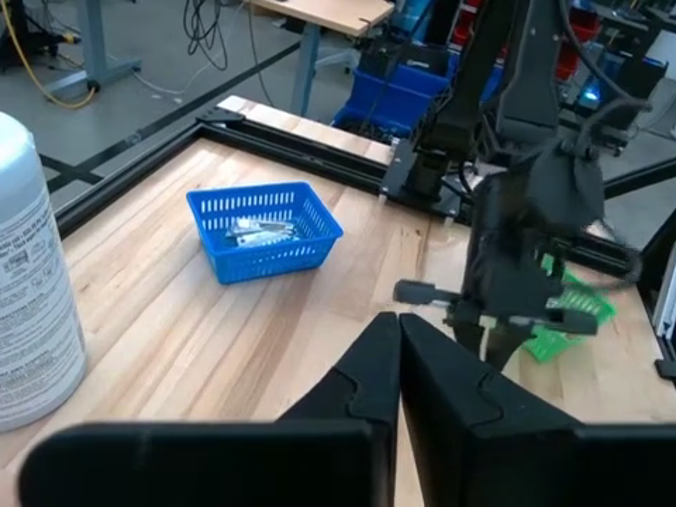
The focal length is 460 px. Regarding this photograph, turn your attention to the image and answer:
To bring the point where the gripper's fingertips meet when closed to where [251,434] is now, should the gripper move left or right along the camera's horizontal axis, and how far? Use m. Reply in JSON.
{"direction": "left", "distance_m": 0.022}

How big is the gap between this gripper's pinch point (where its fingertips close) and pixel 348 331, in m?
0.386

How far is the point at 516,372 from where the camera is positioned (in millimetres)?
493

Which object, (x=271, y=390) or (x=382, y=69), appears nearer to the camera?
(x=271, y=390)

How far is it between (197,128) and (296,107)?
1.795 metres

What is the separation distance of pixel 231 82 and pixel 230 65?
12.39 inches

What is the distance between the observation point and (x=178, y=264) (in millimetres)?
518

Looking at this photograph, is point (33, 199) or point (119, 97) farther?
point (119, 97)

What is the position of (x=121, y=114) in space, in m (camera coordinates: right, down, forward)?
(-1.138, -0.732, 2.454)

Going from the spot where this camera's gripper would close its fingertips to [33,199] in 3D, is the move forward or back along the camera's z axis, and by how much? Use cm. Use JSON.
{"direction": "forward", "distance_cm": 16.8}

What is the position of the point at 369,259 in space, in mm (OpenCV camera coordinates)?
(42, 8, 591)

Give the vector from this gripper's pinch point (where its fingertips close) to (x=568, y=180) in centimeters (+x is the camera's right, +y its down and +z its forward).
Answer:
(15.8, -7.4, 22.5)

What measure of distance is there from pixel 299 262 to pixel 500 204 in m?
0.245

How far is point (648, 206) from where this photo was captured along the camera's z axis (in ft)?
9.262

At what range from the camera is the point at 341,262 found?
1.886 feet

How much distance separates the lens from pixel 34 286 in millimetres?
295

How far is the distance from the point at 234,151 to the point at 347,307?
356mm

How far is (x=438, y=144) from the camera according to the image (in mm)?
630

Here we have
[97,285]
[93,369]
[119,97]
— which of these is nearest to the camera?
[93,369]

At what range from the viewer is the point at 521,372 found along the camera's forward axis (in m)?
0.494

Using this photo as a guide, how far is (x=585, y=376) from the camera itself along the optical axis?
1.668ft

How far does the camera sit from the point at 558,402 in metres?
0.473

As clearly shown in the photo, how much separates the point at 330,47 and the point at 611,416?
12.192 feet

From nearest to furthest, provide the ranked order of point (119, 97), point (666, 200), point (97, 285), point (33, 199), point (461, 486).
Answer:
1. point (461, 486)
2. point (33, 199)
3. point (97, 285)
4. point (119, 97)
5. point (666, 200)

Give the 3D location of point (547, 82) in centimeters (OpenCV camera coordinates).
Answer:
(19.3, -15.7, 41.0)

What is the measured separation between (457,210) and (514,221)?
1.124 feet

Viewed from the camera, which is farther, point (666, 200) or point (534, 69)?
point (666, 200)
